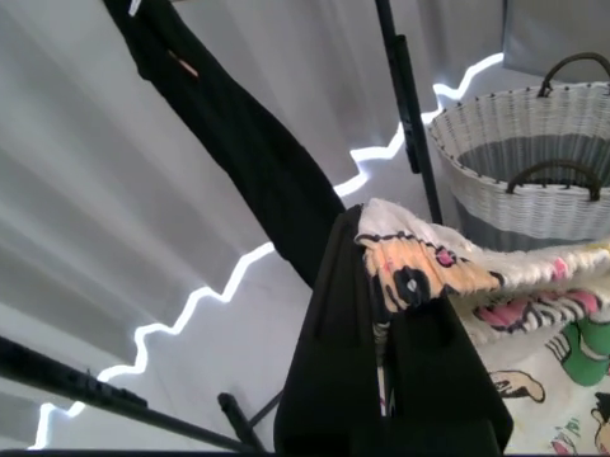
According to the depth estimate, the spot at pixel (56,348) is forty-four inches from the camera.
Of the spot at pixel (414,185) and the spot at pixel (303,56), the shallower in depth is the spot at pixel (303,56).
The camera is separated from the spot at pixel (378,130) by fifty-four inches.
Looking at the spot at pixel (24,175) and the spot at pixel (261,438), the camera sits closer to the spot at pixel (24,175).
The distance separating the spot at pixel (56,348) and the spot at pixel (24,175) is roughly nineteen inches.
